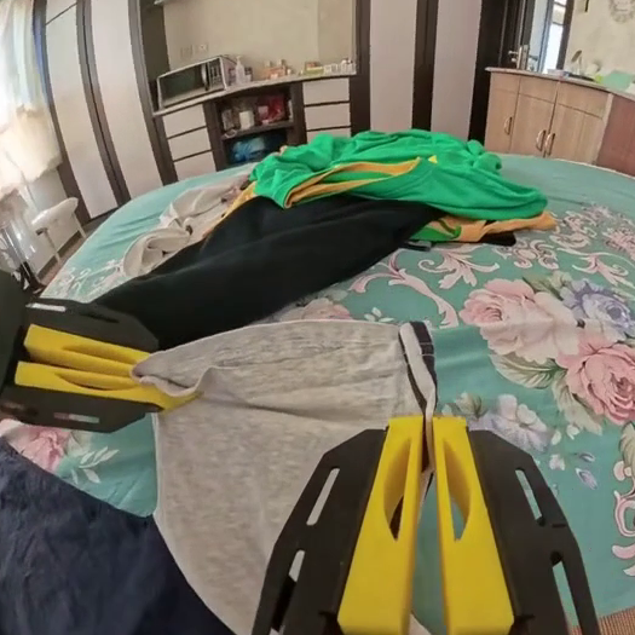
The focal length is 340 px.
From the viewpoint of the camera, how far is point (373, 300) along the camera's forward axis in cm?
41.0

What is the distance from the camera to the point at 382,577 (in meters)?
0.054

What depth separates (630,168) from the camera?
3.100 ft

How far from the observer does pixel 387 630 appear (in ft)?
0.141

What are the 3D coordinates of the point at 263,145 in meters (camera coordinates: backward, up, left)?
(-3.044, 1.562, 0.552)

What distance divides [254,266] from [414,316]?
187mm

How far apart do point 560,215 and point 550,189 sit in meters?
0.182

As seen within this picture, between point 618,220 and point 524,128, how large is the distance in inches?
46.34

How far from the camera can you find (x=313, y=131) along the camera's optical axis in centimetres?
294.2

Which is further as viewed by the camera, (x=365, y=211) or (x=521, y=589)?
(x=365, y=211)

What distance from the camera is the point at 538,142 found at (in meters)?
1.334

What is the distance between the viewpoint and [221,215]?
690 mm

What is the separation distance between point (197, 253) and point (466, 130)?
3044mm

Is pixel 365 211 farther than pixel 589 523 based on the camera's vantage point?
Yes

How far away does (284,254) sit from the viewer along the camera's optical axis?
413 millimetres

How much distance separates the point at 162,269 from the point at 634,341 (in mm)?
601

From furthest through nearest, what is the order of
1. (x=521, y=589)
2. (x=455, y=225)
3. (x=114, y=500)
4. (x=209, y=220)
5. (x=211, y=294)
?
1. (x=209, y=220)
2. (x=455, y=225)
3. (x=211, y=294)
4. (x=114, y=500)
5. (x=521, y=589)

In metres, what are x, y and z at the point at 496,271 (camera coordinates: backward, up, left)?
(-0.430, 0.075, -0.238)

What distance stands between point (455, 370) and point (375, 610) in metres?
0.283

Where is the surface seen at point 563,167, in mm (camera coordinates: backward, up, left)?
(-891, 552, -729)

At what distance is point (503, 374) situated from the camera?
0.952 ft

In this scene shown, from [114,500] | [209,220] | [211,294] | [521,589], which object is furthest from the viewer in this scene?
[209,220]

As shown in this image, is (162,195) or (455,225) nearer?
(455,225)
